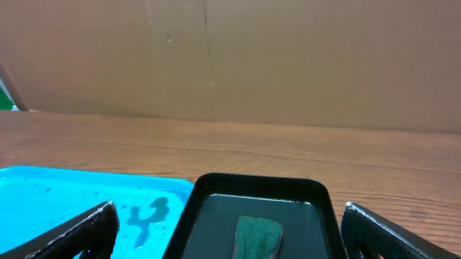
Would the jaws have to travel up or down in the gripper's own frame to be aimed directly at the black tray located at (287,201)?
It's down in the gripper's frame.
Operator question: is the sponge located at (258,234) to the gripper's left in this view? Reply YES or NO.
NO
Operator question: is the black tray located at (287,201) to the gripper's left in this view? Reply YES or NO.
NO
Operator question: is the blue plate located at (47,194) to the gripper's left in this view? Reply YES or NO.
YES
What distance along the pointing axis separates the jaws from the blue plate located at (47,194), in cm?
About 23.5 cm along the axis.
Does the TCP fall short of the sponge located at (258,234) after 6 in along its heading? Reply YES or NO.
NO
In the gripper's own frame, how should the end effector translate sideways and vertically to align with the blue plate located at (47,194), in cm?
It's 30.8 cm to the left and 19.3 cm down in the gripper's frame.
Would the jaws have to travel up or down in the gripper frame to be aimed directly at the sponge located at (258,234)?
In the gripper's own frame, the vertical direction toward the sponge located at (258,234) is down.
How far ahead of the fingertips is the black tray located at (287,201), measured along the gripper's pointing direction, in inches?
8.1 in from the fingertips.
